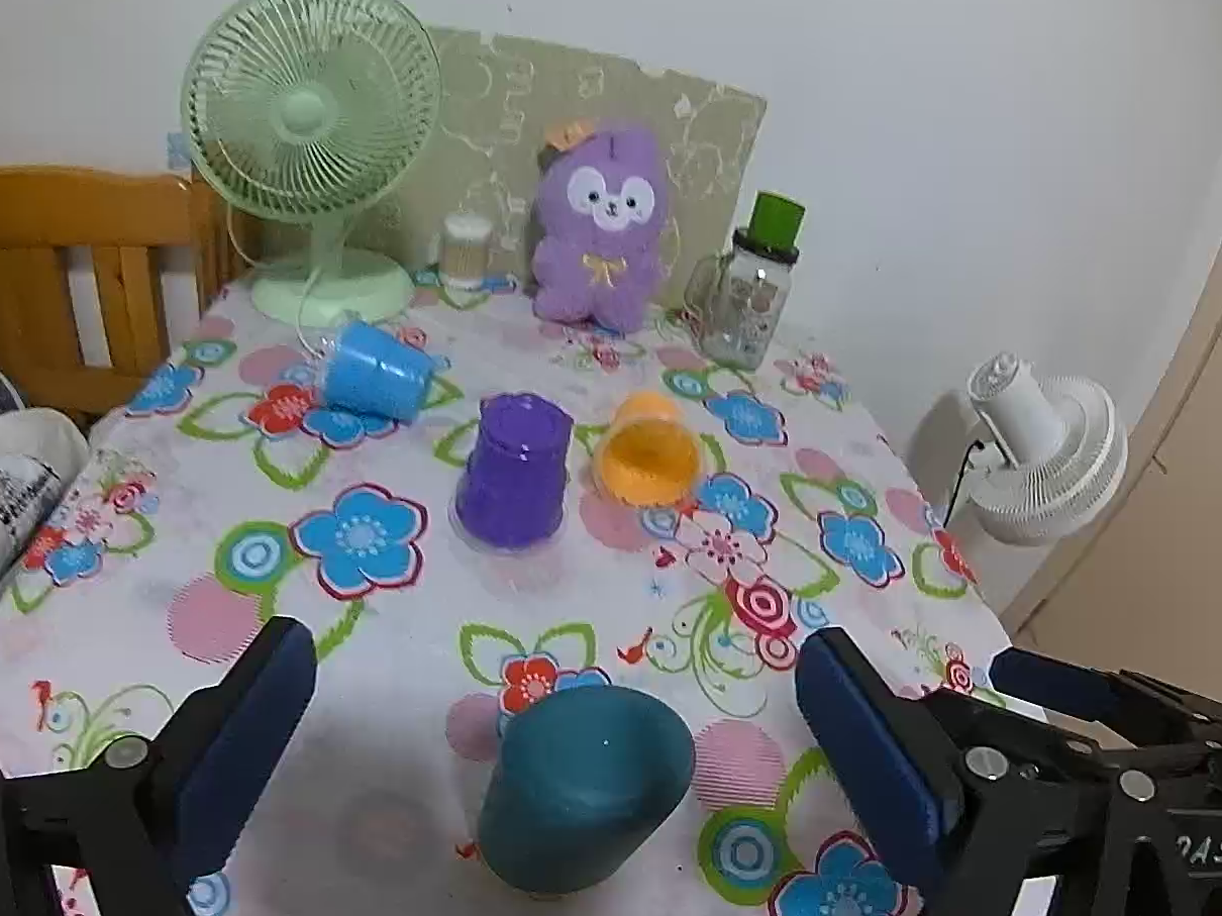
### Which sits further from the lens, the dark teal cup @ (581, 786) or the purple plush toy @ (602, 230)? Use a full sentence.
Given the purple plush toy @ (602, 230) and the dark teal cup @ (581, 786), the farther one from the lens is the purple plush toy.

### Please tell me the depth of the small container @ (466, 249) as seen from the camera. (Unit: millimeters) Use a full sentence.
The distance from the camera to the small container @ (466, 249) is 656 millimeters.

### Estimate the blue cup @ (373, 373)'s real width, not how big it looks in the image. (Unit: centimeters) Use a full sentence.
The breadth of the blue cup @ (373, 373) is about 7.7 centimeters.

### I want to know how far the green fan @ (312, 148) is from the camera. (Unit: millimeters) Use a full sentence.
Looking through the camera, the green fan @ (312, 148) is about 423 millimeters away.

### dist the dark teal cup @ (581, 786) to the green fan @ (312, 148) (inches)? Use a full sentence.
The distance from the dark teal cup @ (581, 786) to the green fan @ (312, 148) is 18.4 inches.

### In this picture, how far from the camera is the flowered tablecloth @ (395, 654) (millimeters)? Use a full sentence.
The flowered tablecloth @ (395, 654) lies at roughly 310 millimeters from the camera.

